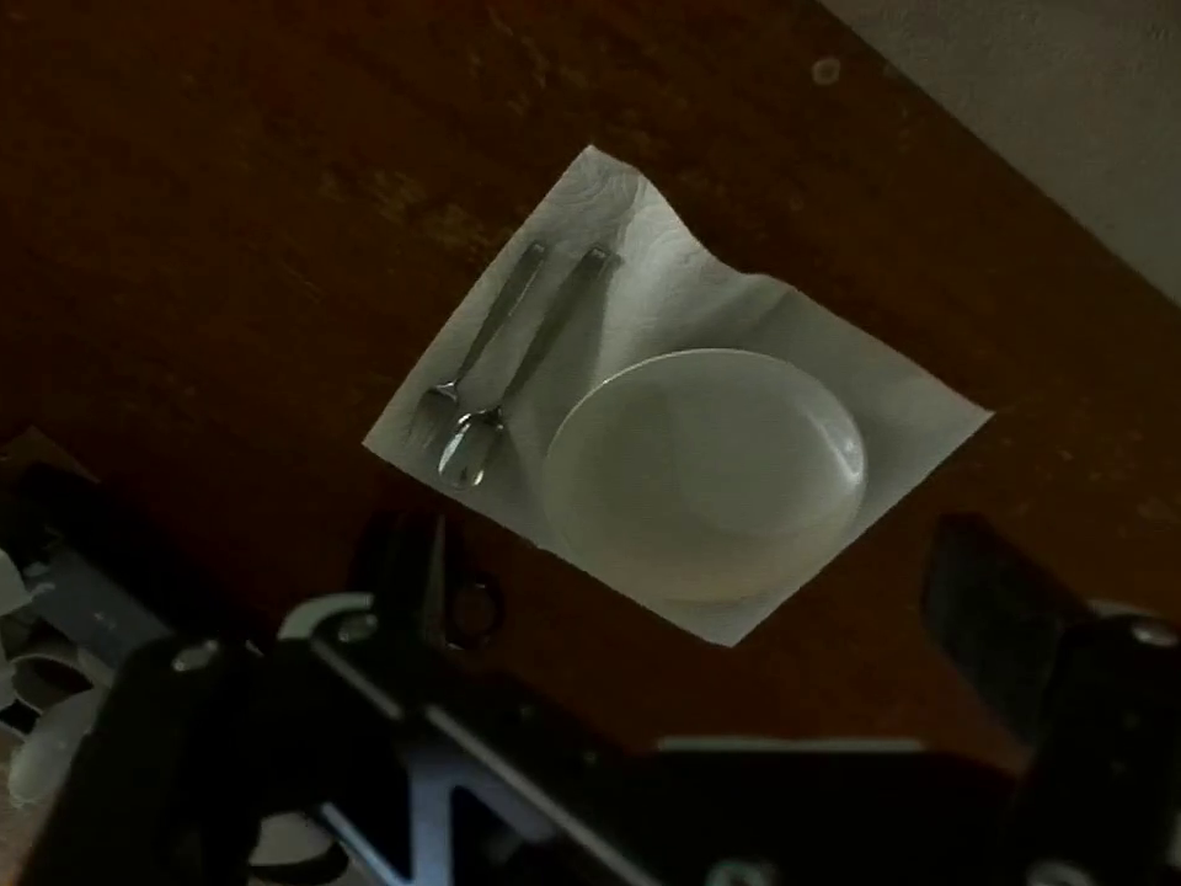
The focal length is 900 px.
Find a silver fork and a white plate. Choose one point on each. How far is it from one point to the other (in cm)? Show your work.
Silver fork: pixel (436, 410), depth ≈ 63.5 cm
White plate: pixel (704, 469), depth ≈ 63.4 cm
Gap in the image plane ≈ 19.3 cm
Depth gap = 63.5 - 63.4 = 0.1 cm
Distance = √(gap in the image plane² + depth gap²) = √(19.3² + 0.1²) = 19.3 cm
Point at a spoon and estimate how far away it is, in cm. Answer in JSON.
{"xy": [480, 428], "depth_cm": 62.9}
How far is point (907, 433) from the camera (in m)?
0.613
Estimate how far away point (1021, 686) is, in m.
0.131
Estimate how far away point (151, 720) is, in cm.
9.6
